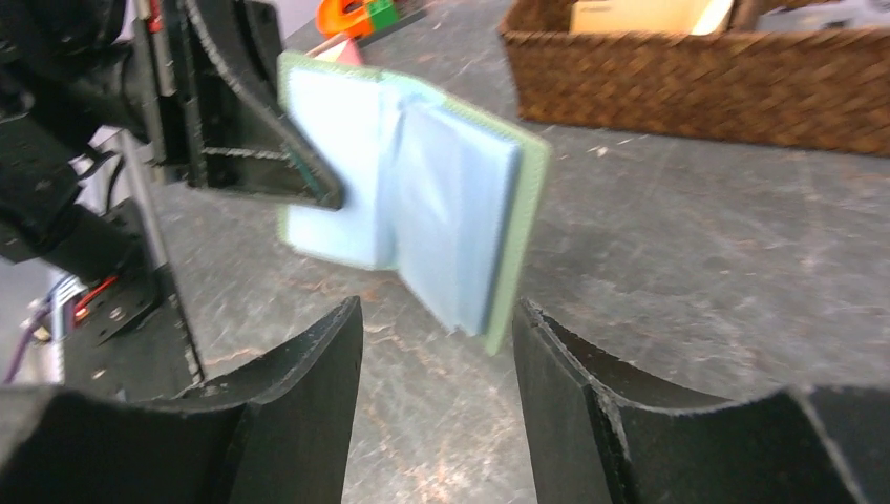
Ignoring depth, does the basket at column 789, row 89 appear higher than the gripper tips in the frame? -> Yes
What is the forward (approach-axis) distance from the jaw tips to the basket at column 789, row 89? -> 5.7 inches
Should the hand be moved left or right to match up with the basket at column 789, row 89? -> Right
